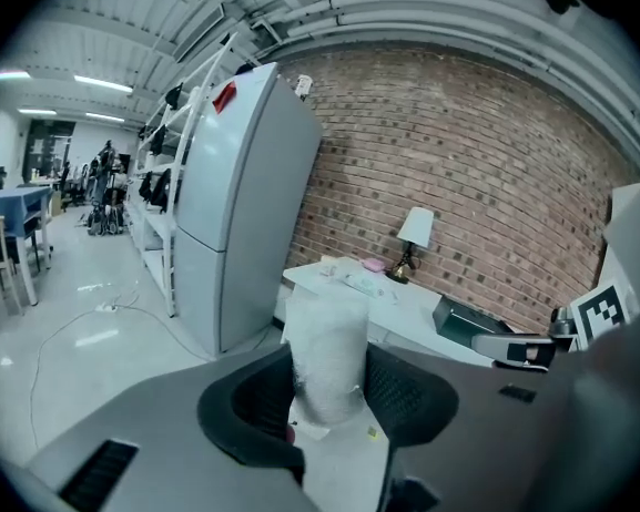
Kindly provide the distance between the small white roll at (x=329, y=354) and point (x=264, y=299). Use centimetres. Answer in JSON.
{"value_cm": 118.8}
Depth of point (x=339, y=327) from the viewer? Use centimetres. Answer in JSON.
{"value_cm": 7.4}
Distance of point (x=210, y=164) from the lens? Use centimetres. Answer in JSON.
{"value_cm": 66.6}
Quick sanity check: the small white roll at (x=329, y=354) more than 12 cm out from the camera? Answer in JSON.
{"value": false}
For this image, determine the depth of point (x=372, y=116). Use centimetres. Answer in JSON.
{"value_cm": 92.5}
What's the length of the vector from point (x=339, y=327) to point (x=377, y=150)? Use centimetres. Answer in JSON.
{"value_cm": 117.3}
